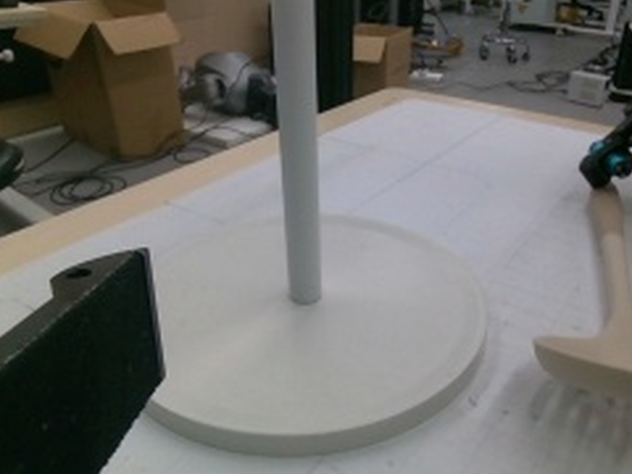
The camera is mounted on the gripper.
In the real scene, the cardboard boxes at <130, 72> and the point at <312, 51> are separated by 202.6 cm, point to point.
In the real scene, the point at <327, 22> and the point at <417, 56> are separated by 242.9 cm, point to point.
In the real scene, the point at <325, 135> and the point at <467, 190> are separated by 19.2 cm, point to point.
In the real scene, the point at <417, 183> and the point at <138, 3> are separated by 209.6 cm, point to point.
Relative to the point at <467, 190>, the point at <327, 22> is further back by 89.7 cm.
